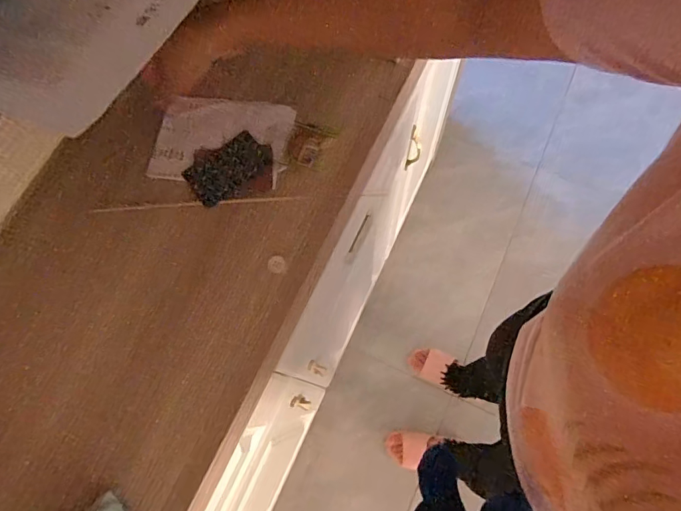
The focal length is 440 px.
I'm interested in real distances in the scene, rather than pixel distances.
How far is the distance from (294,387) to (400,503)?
493 mm

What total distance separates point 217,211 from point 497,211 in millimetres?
1283

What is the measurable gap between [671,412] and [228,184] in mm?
409

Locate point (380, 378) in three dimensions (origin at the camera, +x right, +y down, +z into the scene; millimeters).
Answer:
(128, 397, 1405)

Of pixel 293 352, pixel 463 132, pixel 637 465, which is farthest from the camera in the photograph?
pixel 463 132

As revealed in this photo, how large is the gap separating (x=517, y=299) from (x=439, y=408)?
0.459m

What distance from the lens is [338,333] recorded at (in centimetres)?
120.2

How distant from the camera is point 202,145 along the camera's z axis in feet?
1.586

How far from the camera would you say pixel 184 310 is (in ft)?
1.518

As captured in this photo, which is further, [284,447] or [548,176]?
[548,176]

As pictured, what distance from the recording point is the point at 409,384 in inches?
55.48

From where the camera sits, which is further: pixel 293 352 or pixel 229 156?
pixel 293 352

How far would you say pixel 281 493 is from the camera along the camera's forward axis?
1.226 m

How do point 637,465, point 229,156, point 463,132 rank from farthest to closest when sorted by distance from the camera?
point 463,132
point 229,156
point 637,465

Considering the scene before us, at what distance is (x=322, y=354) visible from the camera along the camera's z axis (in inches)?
47.16

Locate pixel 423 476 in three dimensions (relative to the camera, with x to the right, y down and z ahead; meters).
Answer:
(0.083, 0.221, 0.437)

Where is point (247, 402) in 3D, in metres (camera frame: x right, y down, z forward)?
(-0.090, 0.142, 0.422)

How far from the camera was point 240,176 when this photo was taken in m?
0.470

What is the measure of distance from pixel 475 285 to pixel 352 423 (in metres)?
0.620

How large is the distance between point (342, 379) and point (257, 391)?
3.280ft

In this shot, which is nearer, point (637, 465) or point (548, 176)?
point (637, 465)

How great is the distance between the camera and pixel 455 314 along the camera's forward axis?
148.8 cm

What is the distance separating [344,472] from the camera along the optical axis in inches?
50.71
